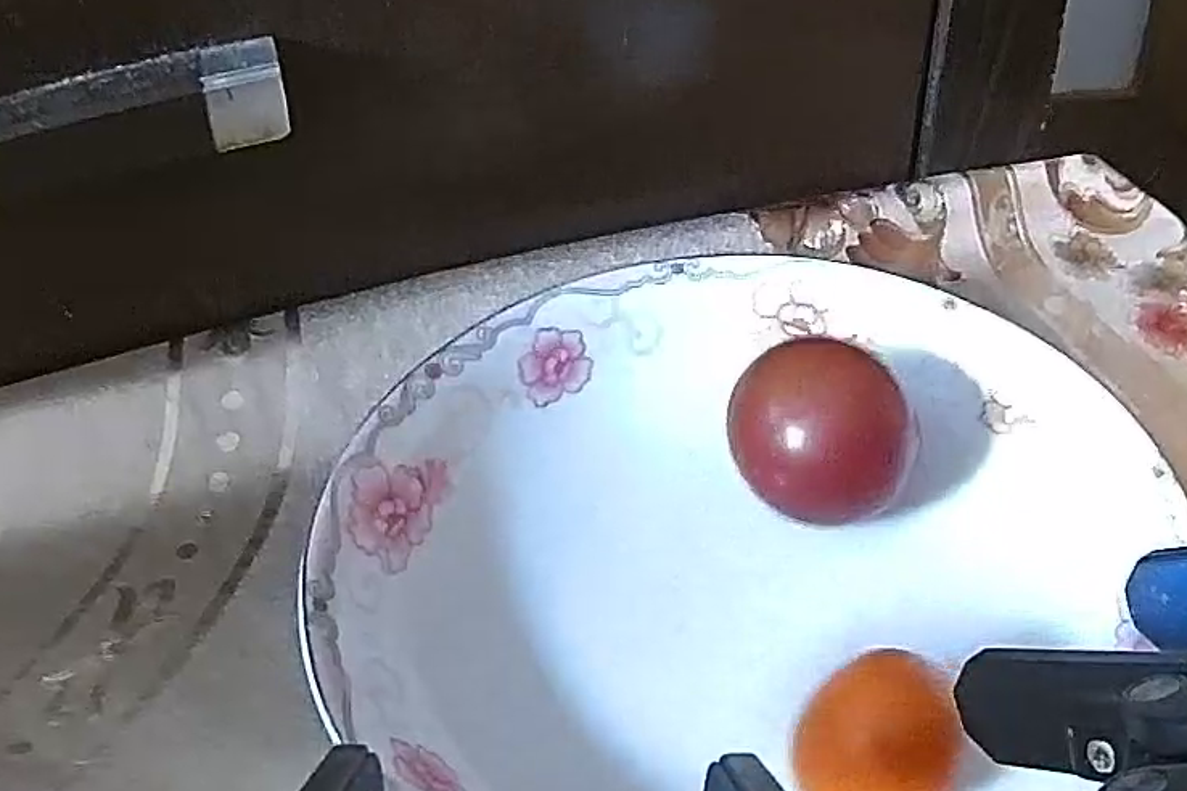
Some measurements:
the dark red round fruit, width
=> approx. 1.6 in
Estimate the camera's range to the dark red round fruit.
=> approx. 9.8 in
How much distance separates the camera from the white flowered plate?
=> approx. 10.2 in
